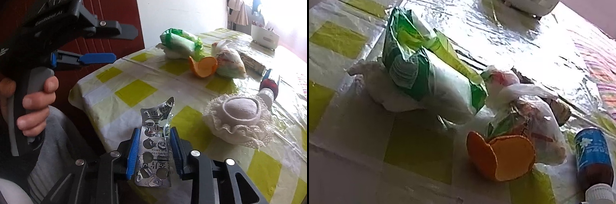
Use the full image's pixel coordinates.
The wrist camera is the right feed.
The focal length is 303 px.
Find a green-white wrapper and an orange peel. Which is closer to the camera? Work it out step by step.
Green-white wrapper: pixel (422, 68), depth ~ 21.1 cm
Orange peel: pixel (500, 155), depth ~ 25.4 cm
Comparison: 21.1 < 25.4
Closer to the camera: green-white wrapper
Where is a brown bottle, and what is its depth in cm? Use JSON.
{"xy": [592, 157], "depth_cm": 32.2}
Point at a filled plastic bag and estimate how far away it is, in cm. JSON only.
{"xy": [535, 117], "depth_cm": 28.5}
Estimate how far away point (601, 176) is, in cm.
30.8
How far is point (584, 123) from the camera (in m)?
0.476
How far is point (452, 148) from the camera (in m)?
0.267
